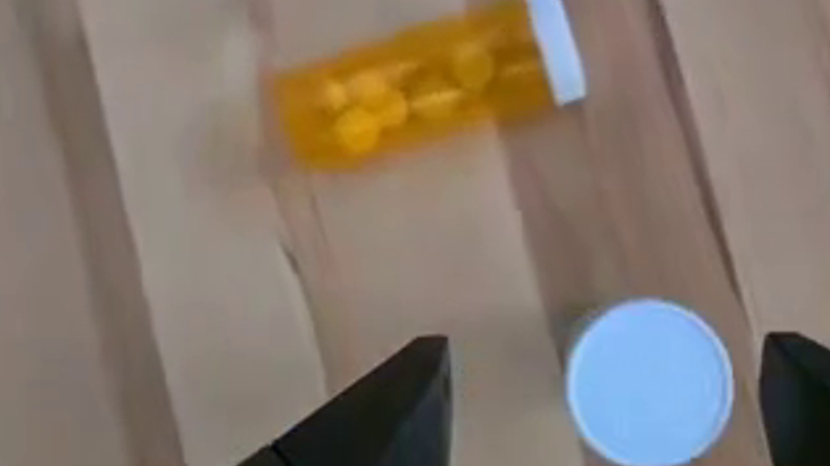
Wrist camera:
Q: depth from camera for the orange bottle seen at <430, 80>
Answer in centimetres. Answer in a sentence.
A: The orange bottle seen at <430, 80> sits 18.8 centimetres from the camera.
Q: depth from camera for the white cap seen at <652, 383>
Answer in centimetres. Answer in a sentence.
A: The white cap seen at <652, 383> sits 13.4 centimetres from the camera.
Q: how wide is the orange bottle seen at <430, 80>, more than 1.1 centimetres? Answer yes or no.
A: yes
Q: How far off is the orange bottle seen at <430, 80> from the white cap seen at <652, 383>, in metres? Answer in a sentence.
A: The distance from the white cap seen at <652, 383> to the orange bottle seen at <430, 80> is 0.088 metres.
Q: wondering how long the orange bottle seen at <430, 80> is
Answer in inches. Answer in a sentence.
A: The estimated length of the orange bottle seen at <430, 80> is 2.6 inches.
